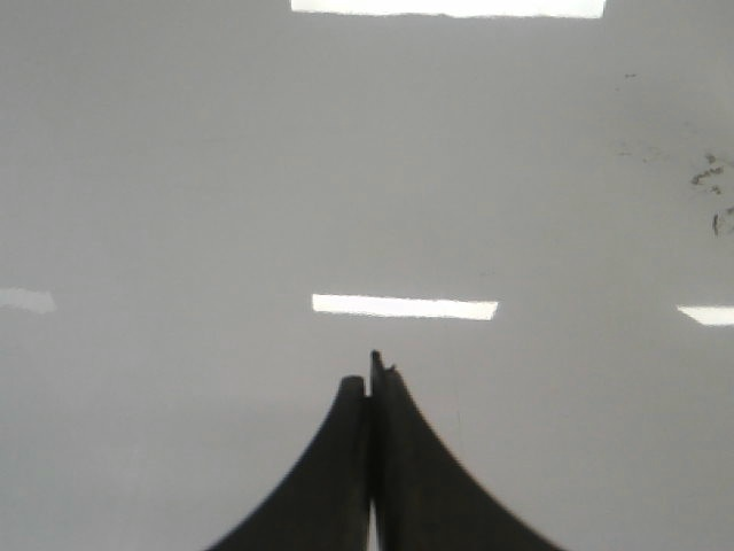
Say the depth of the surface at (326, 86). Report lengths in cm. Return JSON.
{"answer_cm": 39.8}
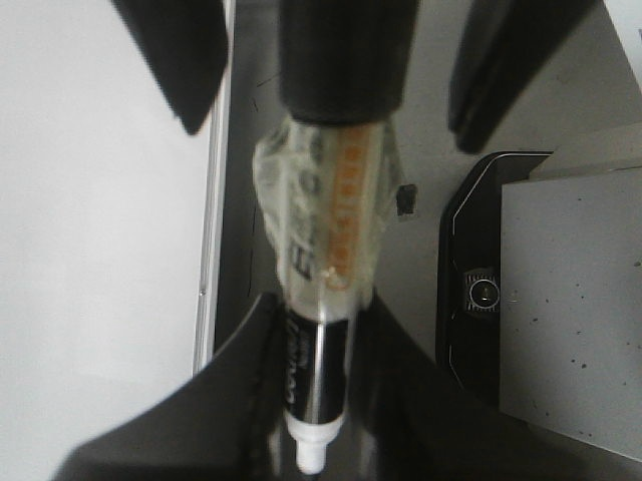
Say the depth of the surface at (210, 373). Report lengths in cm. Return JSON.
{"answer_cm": 7.6}
